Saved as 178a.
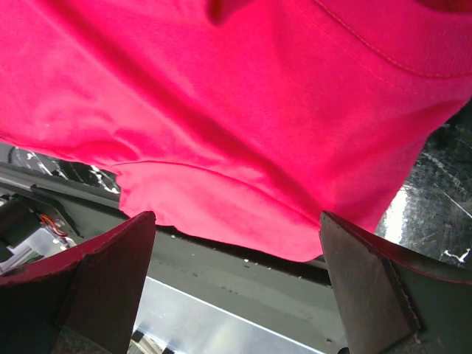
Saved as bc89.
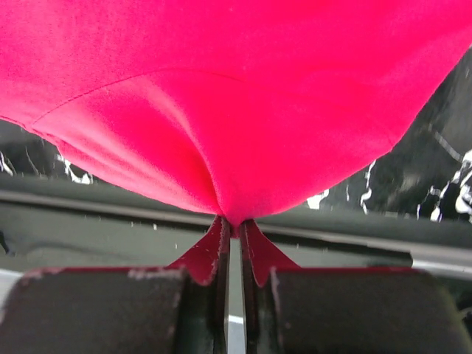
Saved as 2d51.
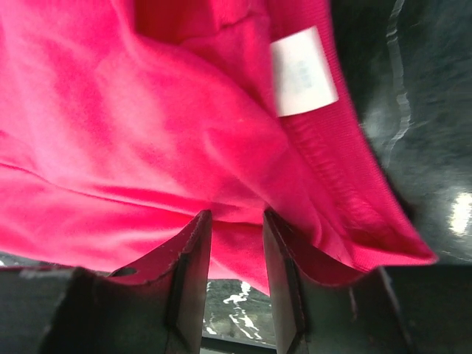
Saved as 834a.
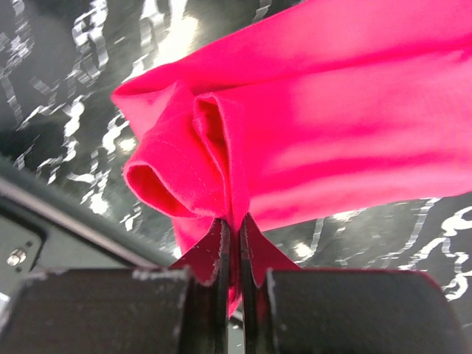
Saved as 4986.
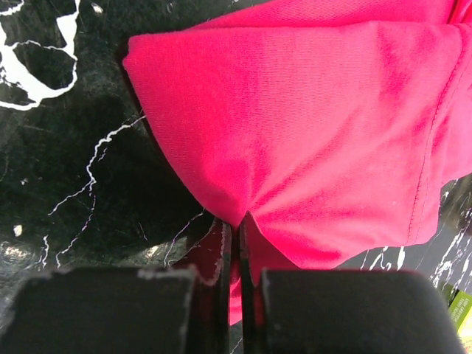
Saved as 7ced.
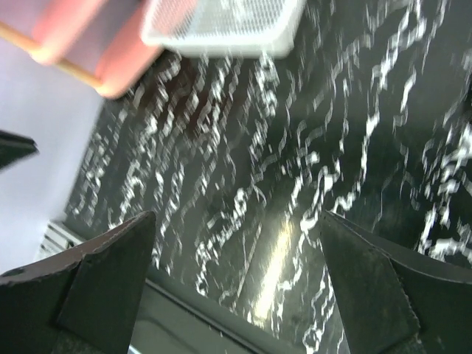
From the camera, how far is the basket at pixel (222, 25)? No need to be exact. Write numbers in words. Six hundred forty-one millimetres.
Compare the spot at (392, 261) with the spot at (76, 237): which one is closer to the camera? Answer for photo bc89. The spot at (392, 261).
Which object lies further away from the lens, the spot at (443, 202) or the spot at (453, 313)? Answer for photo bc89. The spot at (443, 202).
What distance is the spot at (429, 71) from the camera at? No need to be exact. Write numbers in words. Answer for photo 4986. One hundred seventy-eight millimetres.
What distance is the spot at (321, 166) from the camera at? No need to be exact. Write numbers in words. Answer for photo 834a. Two hundred twenty-two millimetres.
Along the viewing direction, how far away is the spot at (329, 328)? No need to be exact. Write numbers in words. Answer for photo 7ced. Four hundred twelve millimetres.
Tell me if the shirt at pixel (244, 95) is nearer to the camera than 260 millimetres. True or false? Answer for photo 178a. True.
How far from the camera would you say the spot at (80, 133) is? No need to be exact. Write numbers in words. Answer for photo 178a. Two hundred fifty-four millimetres.
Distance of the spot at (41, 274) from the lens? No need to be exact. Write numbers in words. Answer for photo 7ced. Seventy-one millimetres.
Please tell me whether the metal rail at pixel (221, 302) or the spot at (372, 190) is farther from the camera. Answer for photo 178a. The metal rail at pixel (221, 302).
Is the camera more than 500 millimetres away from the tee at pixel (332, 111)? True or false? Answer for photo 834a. False.
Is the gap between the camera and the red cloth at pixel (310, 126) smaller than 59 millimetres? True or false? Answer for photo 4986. False.
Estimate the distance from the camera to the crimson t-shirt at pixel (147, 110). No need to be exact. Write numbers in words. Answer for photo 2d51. One hundred eighteen millimetres.
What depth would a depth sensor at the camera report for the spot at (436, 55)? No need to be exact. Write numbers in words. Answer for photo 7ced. Four hundred seventeen millimetres.
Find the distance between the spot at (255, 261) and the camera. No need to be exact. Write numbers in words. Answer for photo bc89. Eighty-four millimetres.
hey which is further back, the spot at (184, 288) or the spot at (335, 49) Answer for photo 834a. The spot at (335, 49).
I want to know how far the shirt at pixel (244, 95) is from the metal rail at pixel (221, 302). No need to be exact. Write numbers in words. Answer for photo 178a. Two hundred sixty-eight millimetres.
